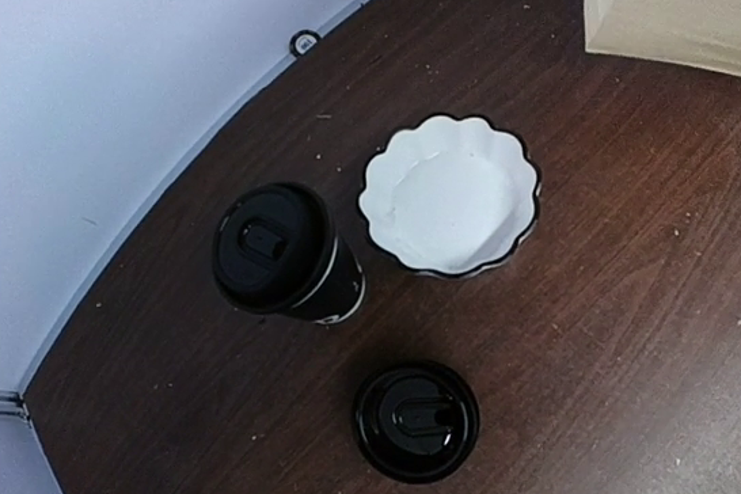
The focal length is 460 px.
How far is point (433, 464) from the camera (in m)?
0.308
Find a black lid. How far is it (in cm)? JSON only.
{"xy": [417, 411], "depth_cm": 32.2}
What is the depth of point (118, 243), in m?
0.475
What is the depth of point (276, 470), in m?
0.362
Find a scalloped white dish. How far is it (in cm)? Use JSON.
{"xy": [448, 200], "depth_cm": 36.6}
